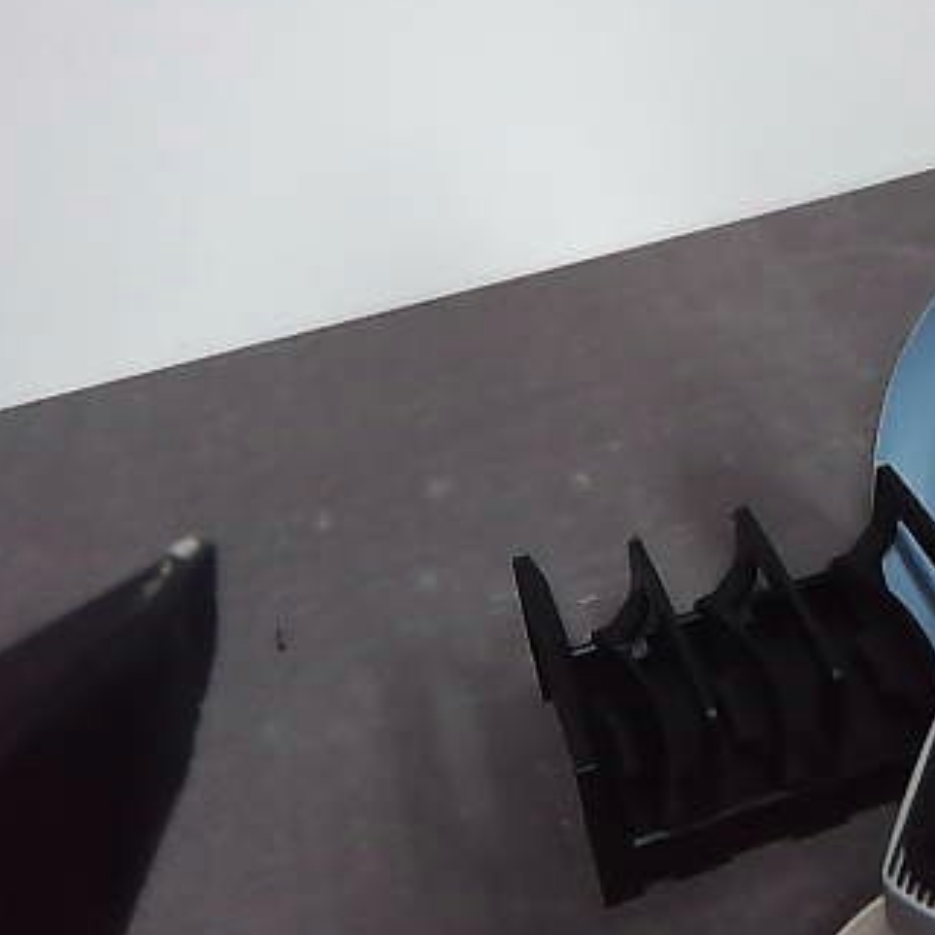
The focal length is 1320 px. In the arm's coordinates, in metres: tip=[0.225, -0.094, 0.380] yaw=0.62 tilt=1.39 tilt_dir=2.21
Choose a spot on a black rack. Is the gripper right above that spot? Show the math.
Black rack: pixel (741, 720)
Going straight down, the gripper lands: below the image
Offset right in the image ≈ 0.020 m
Offset up in the image ≈ 0.286 m
Image right, in the arm's axes = (cos(yaw), sin(yaw)) = (cos(0.62), sin(0.62)) = (0.814, 0.581)
Image up, in the arm's axes = (-sin(yaw), cos(yaw)) = (-0.581, 0.814)
Move = offset right · image right + offset up · image up = 0.020 · (0.814, 0.581) + 0.286 · (-0.581, 0.814) = (-0.150, 0.244) m
New position = tip + move = (0.225, -0.094) + (-0.150, 0.244) = (0.075, 0.150) m
Length of the move = √((-0.150)² + 0.244²) = 0.286 m
Lined up (within 0.02 m)? 0.286 ≥ 0.02, so no
